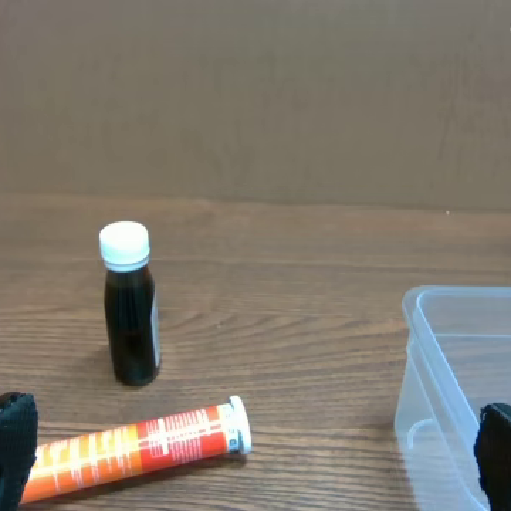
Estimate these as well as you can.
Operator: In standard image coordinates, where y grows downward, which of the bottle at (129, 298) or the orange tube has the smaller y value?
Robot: the bottle
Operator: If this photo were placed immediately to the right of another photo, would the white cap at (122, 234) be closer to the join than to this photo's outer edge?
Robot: yes
